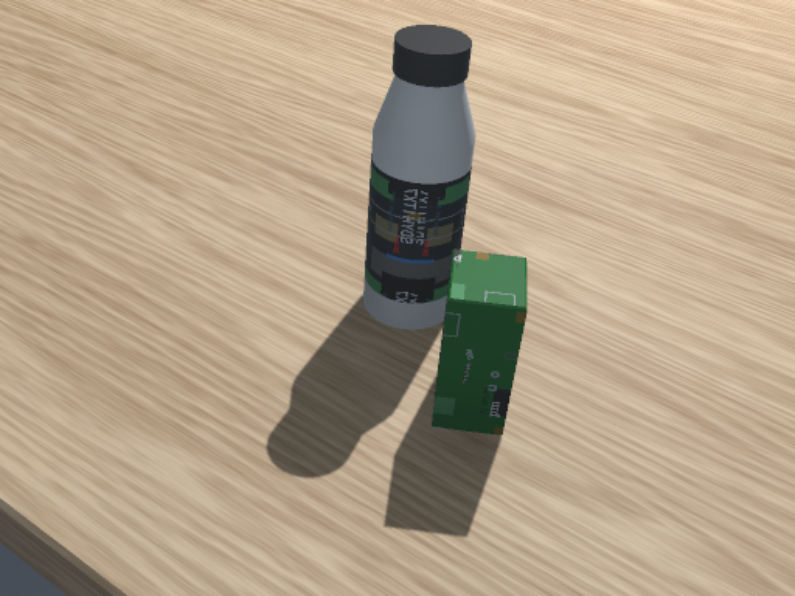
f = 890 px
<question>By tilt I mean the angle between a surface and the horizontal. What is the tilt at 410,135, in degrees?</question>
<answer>72</answer>
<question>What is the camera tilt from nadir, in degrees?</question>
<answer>53</answer>
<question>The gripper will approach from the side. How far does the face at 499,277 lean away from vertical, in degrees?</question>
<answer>90</answer>
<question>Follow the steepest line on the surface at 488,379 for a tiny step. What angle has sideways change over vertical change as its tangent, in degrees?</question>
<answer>0</answer>
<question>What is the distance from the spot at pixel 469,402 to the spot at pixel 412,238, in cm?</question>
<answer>7</answer>
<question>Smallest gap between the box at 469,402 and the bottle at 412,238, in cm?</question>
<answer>3</answer>
